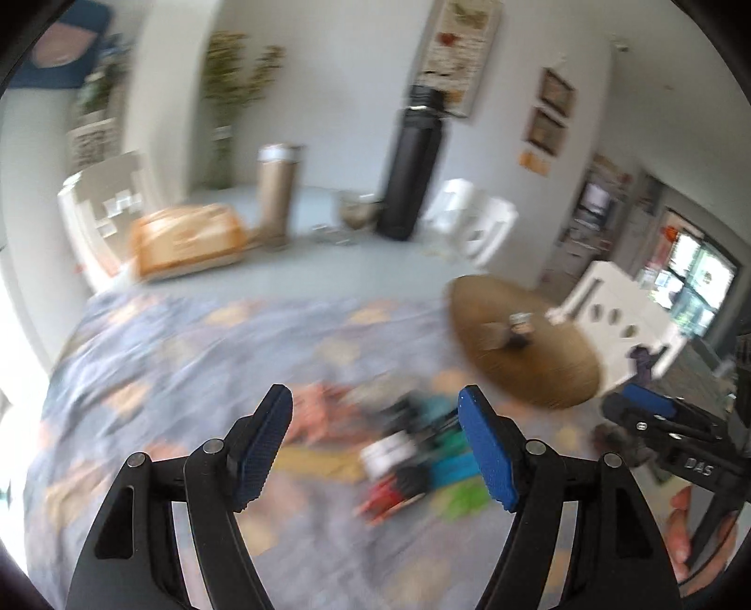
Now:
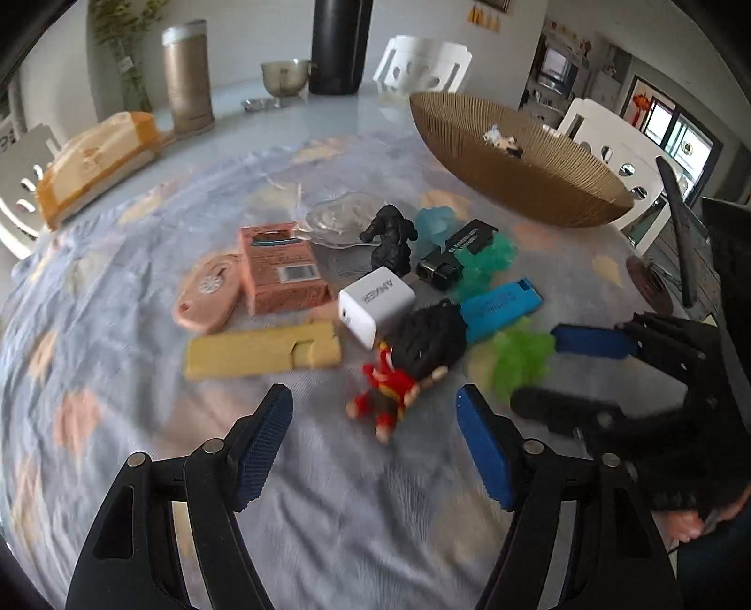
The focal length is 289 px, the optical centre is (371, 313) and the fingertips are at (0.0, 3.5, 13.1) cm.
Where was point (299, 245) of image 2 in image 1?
[347, 408]
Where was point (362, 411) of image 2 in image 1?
[366, 509]
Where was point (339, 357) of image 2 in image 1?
[358, 479]
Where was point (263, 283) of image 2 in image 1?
[319, 430]
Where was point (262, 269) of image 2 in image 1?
[321, 420]
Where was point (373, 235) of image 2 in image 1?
[393, 410]
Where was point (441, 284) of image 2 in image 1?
[429, 448]
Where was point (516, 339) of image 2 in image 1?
[466, 489]
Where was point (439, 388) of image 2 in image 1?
[412, 508]
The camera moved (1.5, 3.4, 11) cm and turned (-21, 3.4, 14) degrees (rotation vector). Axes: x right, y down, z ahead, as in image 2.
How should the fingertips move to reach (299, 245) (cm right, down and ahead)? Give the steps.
Same point in image 1: (347, 408)
Lens distortion: too large to triangulate
Estimated depth: about 15.8 cm
Right of the camera: about -4.1 cm
Down from the camera: about -3.9 cm
From the fingertips = (right, down, depth) - fingertips = (-4.1, -3.9, 15.8) - (0.0, 3.5, 13.1) = (-4.1, -7.4, 2.7) cm
Is that point where the fingertips would close? no
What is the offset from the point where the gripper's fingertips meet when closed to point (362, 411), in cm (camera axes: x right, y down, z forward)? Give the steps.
Same point in image 1: (366, 509)
Lens distortion: too large to triangulate
Estimated depth: about 11.8 cm
Right of the camera: about -0.4 cm
Down from the camera: about 4.2 cm
From the fingertips = (right, down, depth) - fingertips = (-0.4, 4.2, 11.8) - (0.0, 3.5, 13.1) = (-0.4, 0.7, -1.3) cm
Is that point where the fingertips would close? yes
